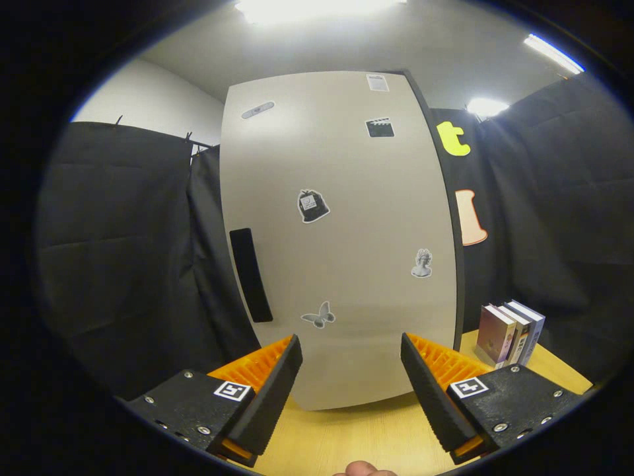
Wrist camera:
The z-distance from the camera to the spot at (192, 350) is 78.3 cm.
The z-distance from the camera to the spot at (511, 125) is 58.8 cm.
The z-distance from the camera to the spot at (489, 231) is 77.3 cm.
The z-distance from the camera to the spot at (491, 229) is 77.0 cm.
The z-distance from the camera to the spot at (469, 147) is 83.4 cm.
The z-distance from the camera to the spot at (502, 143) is 68.9 cm.
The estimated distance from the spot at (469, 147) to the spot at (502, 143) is 19.2 cm.
